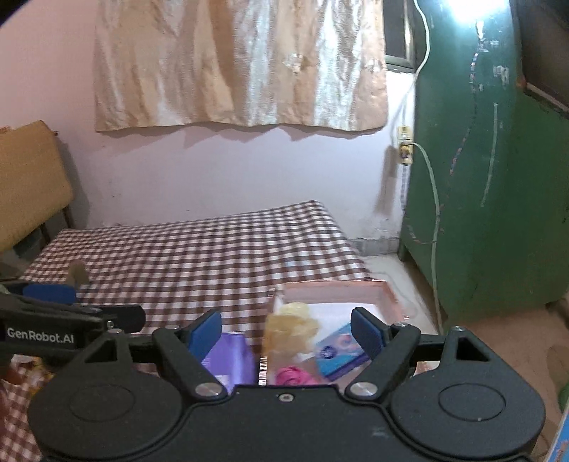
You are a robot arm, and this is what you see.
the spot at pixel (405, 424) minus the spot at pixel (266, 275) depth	-17.2 inches
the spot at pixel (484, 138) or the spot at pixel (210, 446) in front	The spot at pixel (210, 446)
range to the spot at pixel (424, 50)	28.0 inches
